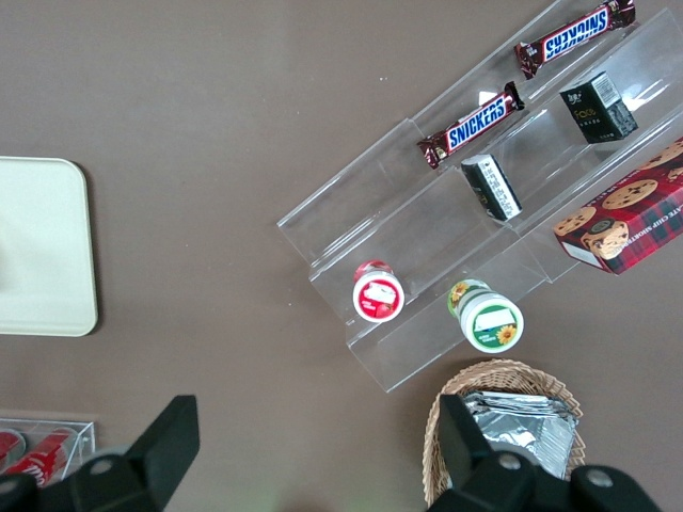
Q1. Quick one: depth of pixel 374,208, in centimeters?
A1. Relative to the camera, pixel 374,208 sits at a depth of 59.2 cm.

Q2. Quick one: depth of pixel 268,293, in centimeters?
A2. Relative to the camera, pixel 268,293 sits at a depth of 61.9 cm.

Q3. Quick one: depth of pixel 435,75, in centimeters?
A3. Relative to the camera, pixel 435,75 sits at a depth of 56.0 cm.

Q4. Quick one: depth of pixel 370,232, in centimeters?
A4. Relative to the camera, pixel 370,232 sits at a depth of 58.8 cm.

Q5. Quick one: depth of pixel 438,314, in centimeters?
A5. Relative to the camera, pixel 438,314 sits at a depth of 55.5 cm.

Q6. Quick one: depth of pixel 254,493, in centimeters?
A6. Relative to the camera, pixel 254,493 sits at a depth of 68.1 cm.

